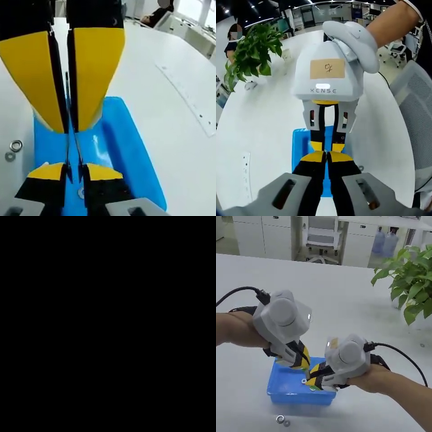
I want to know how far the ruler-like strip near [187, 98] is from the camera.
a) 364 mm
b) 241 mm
a
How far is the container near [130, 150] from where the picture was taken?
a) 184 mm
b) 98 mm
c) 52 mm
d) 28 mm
a
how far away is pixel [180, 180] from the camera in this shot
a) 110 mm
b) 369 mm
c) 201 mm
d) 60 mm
c
